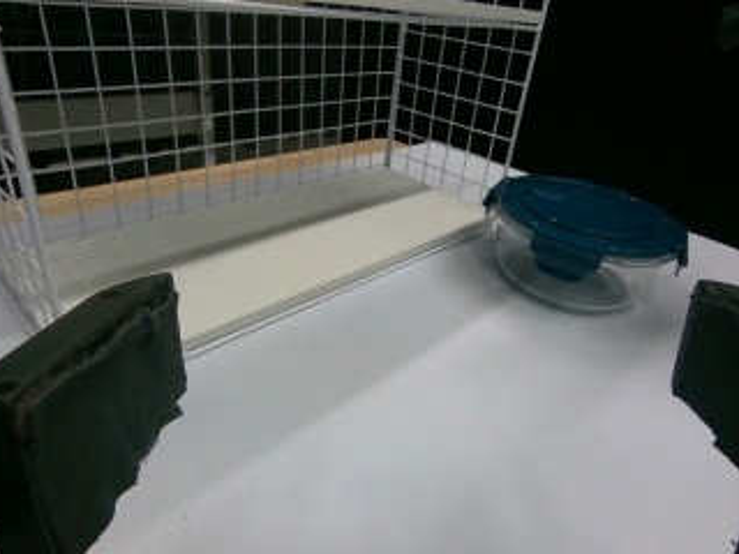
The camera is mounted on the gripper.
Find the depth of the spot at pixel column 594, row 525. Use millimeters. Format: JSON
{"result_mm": 230}
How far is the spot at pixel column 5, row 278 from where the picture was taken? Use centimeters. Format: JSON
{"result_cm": 33.0}
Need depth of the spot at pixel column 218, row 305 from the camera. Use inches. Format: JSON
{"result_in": 12.7}
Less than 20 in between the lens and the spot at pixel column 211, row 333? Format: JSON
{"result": true}
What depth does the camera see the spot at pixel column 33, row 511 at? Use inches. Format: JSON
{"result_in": 2.1}
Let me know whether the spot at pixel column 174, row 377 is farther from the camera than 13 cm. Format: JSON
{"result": false}
